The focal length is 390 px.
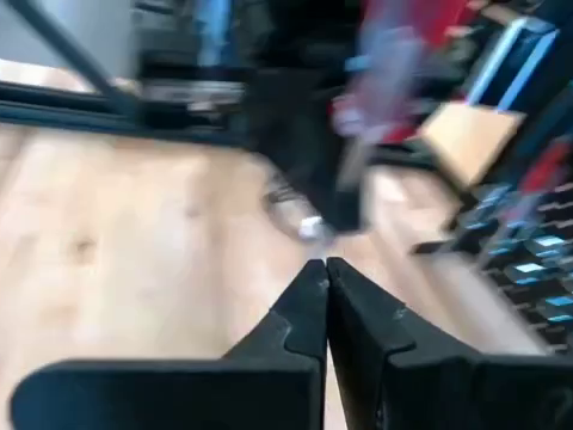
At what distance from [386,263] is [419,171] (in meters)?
0.285

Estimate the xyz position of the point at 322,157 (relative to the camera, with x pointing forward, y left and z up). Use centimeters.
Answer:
(18.0, -1.7, 2.7)

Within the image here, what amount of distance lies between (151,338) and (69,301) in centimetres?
7.6

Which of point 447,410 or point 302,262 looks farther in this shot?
point 302,262

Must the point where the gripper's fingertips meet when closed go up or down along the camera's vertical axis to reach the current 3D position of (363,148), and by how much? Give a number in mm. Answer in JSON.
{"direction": "up", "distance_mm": 50}

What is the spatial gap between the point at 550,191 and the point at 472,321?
0.166 meters

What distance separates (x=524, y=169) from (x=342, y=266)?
368 mm

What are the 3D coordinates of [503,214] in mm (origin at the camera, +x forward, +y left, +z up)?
(412, -231, 1)

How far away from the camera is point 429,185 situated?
26.22 inches

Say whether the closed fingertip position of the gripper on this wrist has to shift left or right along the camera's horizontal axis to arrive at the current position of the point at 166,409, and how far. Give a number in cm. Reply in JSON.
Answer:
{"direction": "left", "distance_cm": 2.1}

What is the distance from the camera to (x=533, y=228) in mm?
391

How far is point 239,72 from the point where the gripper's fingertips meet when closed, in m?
0.124

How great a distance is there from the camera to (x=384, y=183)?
63.0 cm

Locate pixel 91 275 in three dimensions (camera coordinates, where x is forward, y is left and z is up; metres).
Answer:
(0.350, 0.177, -0.055)

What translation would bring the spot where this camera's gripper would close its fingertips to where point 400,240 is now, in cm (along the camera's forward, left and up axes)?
(41.1, -14.3, -1.7)

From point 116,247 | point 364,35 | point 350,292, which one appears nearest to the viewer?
point 350,292

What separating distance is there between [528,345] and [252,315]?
1.042 ft

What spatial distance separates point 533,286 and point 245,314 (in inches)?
11.85

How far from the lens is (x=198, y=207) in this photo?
1.507ft

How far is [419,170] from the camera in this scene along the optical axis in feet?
2.300

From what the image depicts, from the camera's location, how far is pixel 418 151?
28.17 inches

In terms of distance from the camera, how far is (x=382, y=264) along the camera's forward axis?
18.64 inches

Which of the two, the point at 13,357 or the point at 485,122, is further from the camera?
the point at 485,122

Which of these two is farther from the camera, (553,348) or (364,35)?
(553,348)

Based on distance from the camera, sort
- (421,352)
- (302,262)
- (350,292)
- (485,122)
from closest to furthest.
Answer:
(421,352) → (350,292) → (302,262) → (485,122)

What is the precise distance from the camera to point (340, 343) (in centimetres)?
8.9

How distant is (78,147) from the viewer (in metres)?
0.483
